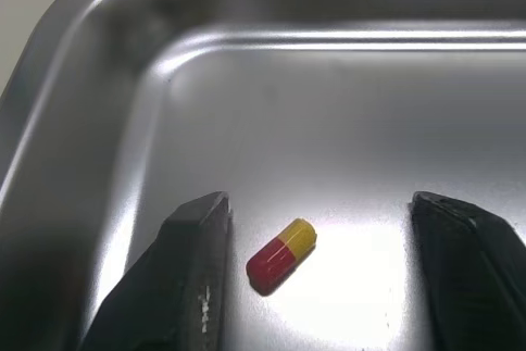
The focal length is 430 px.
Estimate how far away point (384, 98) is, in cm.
12.2
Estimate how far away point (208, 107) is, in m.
0.124
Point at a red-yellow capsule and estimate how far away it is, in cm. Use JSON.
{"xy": [282, 254], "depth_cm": 9.4}
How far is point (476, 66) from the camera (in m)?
0.125
